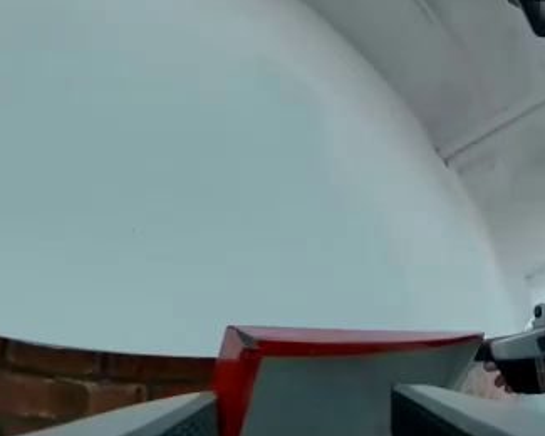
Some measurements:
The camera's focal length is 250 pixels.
What's the z-distance of the spot at (166, 83) from the camera?
a. 23.3 in
b. 4.0 in
c. 13.0 in
d. 7.3 in
Answer: c
What's the z-distance of the spot at (396, 289) from the camera?
a. 31.7 in
b. 17.2 in
Answer: b
What's the z-distance of the spot at (314, 270) from the camera?
a. 12.8 in
b. 21.3 in
c. 35.6 in
d. 59.4 in
Answer: a
What's the z-distance of the spot at (346, 124) from the camera?
a. 99.5 in
b. 63.6 in
c. 26.0 in
d. 40.7 in
Answer: c
What's the z-distance of the spot at (158, 197) from the camera?
a. 9.7 in
b. 16.1 in
Answer: a
What's the z-distance of the spot at (257, 119) from the camera?
a. 26.9 in
b. 16.2 in
Answer: b
Please determine how far apart the spot at (257, 119) and the spot at (166, 83) are.
a. 8.3 in
b. 5.8 in
Answer: b
